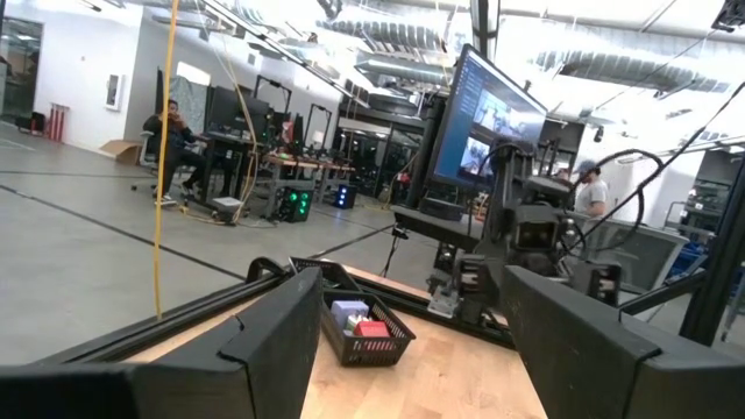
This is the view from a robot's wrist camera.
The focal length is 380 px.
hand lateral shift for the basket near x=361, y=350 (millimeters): left by 31
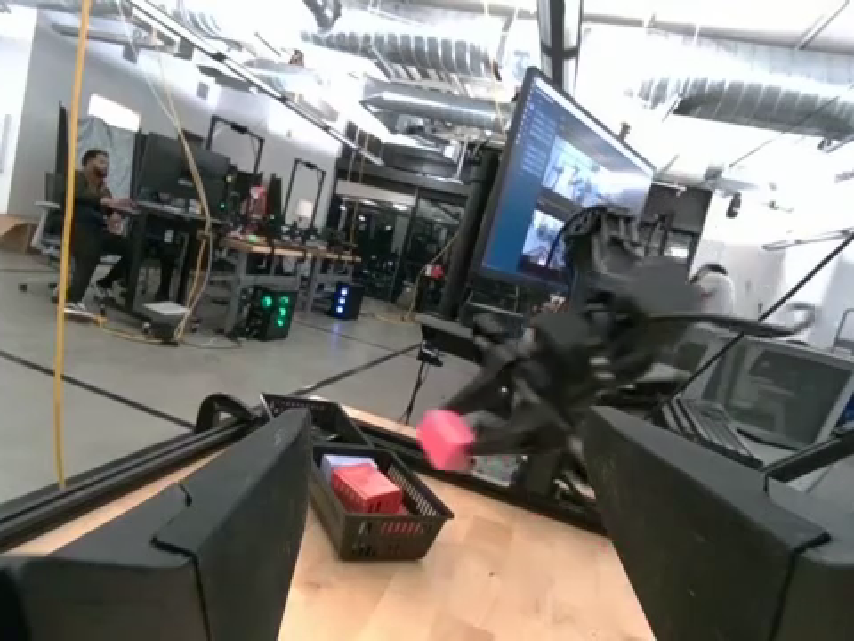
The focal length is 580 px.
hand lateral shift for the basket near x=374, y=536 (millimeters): left by 27
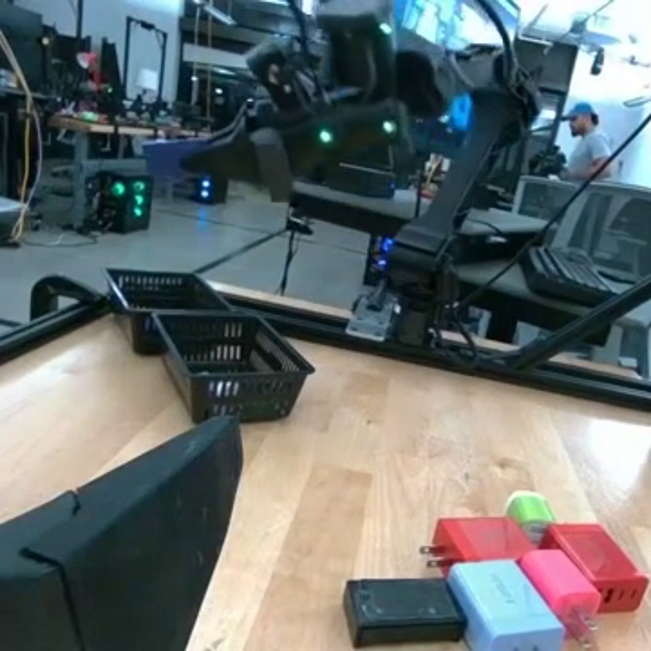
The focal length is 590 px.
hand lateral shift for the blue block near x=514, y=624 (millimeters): right by 56
